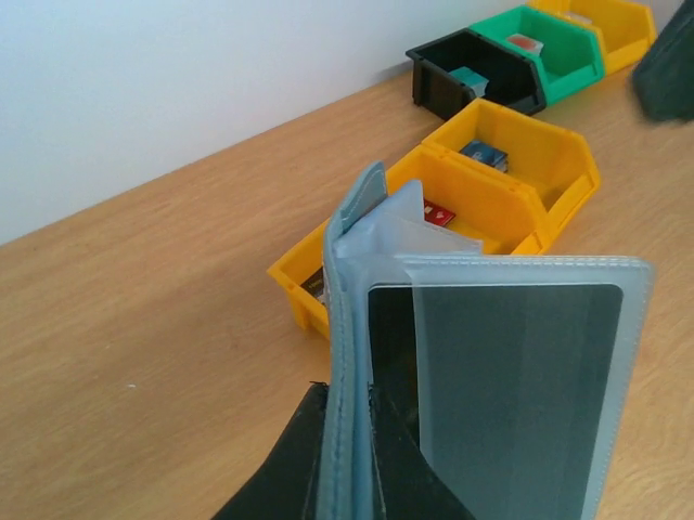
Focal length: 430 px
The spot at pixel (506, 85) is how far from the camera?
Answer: About 63.1 cm.
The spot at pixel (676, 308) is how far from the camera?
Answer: About 42.1 cm.
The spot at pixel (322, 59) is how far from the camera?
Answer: About 64.8 cm.
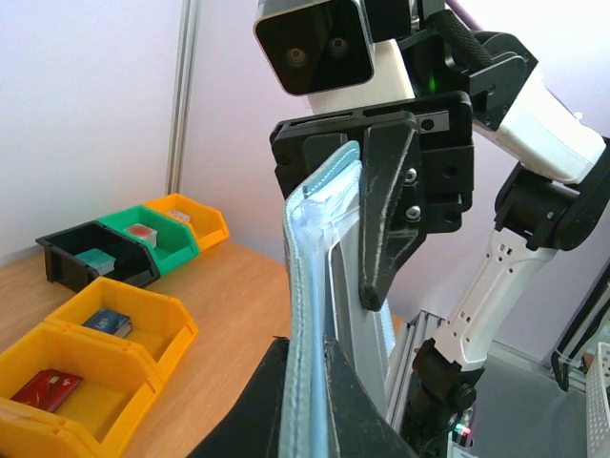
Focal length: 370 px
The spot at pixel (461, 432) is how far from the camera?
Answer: About 57.3 cm.
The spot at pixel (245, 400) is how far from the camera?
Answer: About 6.2 cm.
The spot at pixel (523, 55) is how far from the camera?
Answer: About 26.0 cm.
